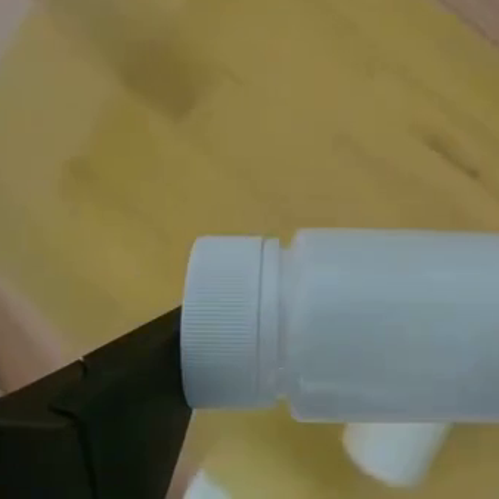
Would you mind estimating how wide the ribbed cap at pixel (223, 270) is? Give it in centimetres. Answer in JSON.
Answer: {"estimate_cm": 1.4}
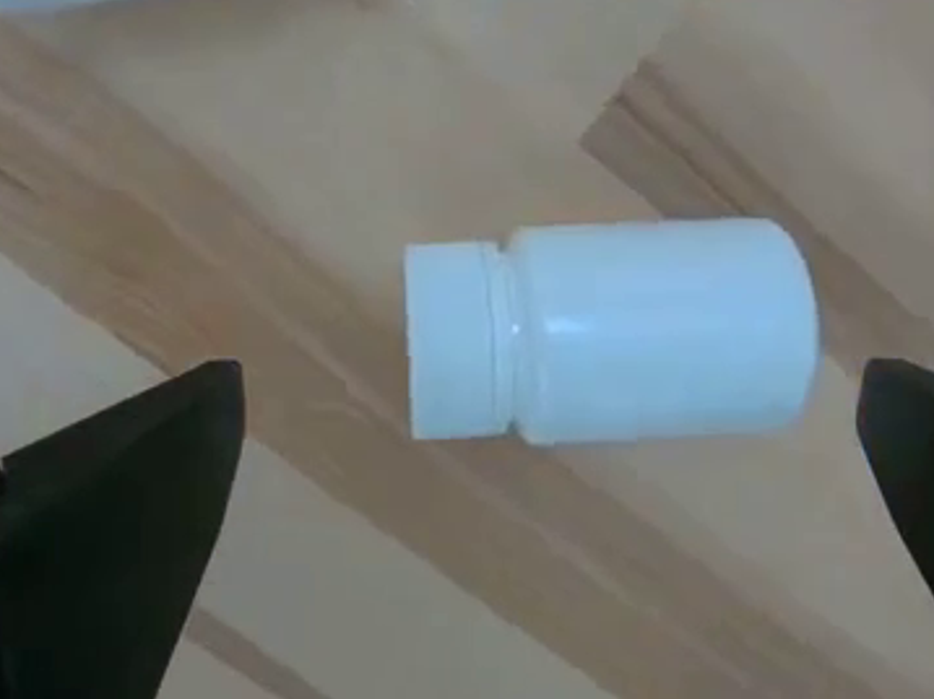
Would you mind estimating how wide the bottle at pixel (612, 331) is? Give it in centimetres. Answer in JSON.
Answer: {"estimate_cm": 3.7}
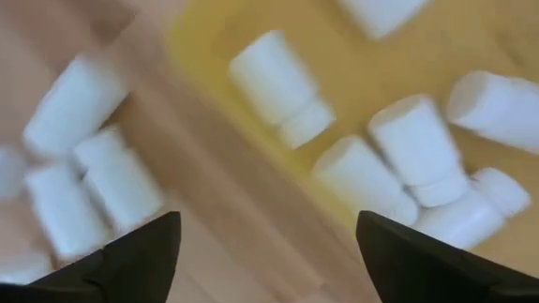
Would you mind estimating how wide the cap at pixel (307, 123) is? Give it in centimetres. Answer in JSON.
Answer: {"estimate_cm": 1.9}
